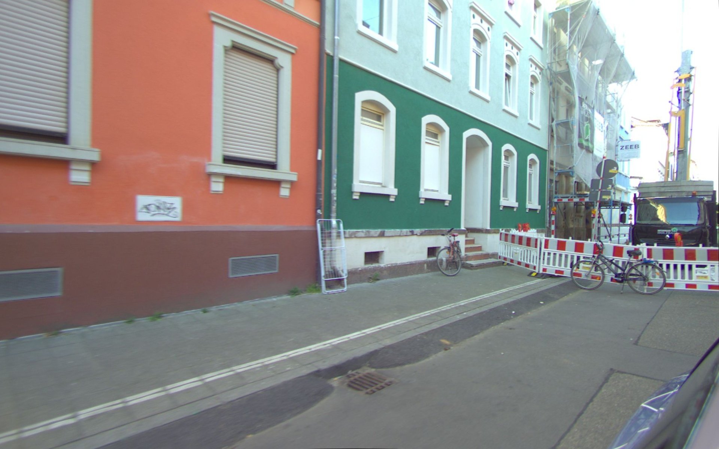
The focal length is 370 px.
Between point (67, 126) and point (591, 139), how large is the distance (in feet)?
60.0

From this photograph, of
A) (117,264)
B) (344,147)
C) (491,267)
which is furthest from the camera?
(491,267)

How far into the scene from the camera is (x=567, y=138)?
17.3 m

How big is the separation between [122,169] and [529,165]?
1355 cm

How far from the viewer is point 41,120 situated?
13.7 ft

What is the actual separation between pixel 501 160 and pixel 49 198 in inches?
465

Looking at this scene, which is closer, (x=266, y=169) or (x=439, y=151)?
(x=266, y=169)

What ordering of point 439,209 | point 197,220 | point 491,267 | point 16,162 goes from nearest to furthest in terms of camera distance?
point 16,162
point 197,220
point 439,209
point 491,267

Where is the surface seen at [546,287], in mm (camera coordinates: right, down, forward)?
(4252, 1441, 8222)

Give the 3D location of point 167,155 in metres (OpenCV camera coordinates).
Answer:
(-2.53, -0.85, 5.03)

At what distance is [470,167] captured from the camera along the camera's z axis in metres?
12.3

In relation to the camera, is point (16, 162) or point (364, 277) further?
point (364, 277)

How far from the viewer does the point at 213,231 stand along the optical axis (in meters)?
5.37

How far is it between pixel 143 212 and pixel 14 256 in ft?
4.39

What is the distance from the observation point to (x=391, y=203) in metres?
8.39

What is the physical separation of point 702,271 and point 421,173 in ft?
30.0

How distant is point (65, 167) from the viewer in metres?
4.25

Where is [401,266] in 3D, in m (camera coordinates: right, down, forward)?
(1.07, 1.02, 8.54)

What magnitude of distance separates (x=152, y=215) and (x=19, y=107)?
68.0 inches

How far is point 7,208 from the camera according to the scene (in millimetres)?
3912

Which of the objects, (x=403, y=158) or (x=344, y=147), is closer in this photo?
(x=344, y=147)

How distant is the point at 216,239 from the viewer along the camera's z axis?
17.7 feet

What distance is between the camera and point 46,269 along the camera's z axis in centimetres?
408
